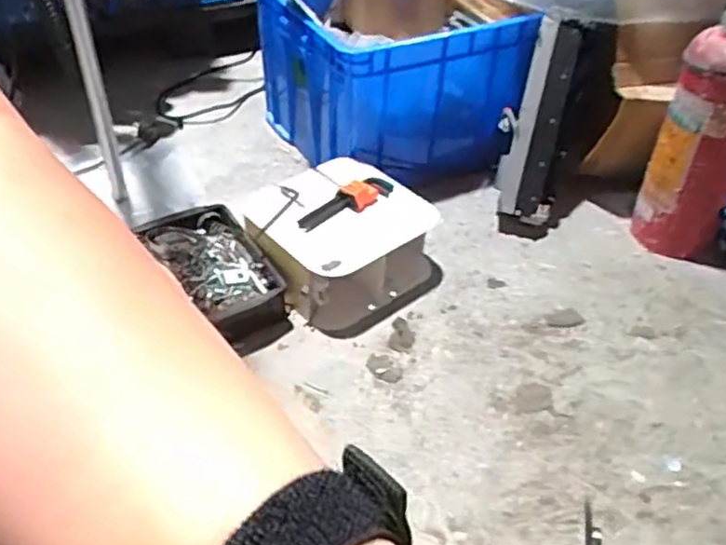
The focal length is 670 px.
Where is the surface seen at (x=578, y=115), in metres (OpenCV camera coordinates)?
(0.382, -0.278, 1.166)

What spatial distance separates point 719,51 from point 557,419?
56.9cm

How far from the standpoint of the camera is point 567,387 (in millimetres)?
934

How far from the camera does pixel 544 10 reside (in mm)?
1087

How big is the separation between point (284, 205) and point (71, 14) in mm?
420

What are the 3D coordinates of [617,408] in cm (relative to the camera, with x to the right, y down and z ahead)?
(34.0, 18.1, 89.7)

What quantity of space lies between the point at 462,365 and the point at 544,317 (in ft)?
0.535

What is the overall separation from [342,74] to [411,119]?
171mm

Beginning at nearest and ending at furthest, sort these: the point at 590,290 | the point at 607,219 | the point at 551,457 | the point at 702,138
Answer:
the point at 551,457
the point at 702,138
the point at 590,290
the point at 607,219

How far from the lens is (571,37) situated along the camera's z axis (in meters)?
1.065

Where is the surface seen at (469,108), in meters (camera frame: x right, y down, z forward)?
(0.206, -0.317, 1.272)

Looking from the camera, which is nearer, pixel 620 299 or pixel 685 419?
pixel 685 419

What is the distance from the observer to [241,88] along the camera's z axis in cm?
154.1

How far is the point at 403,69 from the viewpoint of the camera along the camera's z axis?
3.522 feet

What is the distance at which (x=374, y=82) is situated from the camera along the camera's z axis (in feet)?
3.561

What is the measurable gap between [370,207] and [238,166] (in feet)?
1.287

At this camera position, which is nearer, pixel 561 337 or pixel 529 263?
pixel 561 337

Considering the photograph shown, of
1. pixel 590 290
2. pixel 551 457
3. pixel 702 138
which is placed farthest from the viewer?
pixel 590 290

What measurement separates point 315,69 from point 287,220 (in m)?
0.313

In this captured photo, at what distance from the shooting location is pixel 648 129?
1.146 m

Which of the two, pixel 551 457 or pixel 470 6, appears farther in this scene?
pixel 470 6

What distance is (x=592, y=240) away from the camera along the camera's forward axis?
1166 millimetres

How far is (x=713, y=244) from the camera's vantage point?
1.150 m
